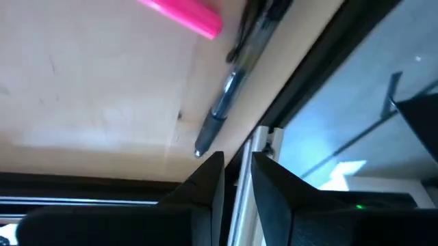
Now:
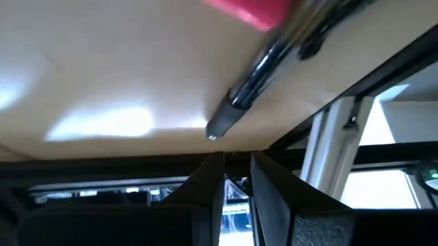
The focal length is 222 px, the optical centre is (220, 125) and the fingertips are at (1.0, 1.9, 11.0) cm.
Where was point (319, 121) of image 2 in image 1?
[247, 152]
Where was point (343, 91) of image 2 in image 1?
[259, 120]
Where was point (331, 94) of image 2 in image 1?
[252, 122]
